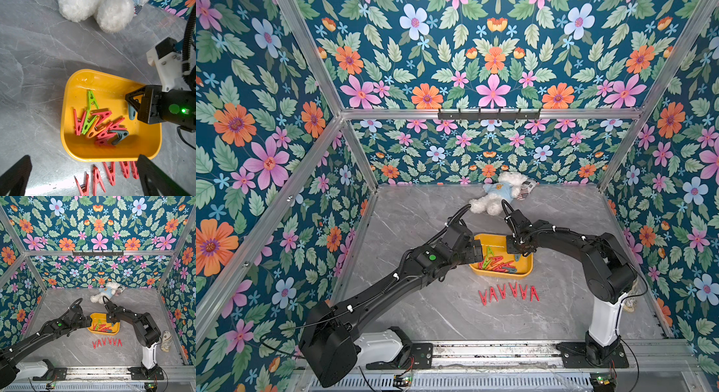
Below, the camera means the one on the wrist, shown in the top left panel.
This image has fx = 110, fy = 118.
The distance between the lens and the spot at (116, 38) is 36.8 cm.
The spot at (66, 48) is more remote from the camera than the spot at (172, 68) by 7.8 cm.
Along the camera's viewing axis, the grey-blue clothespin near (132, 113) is 30.8 cm out.
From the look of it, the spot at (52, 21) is 27.7 cm from the camera.
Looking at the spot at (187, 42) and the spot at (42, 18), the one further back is the spot at (42, 18).
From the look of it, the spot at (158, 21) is 49.7 cm from the camera.
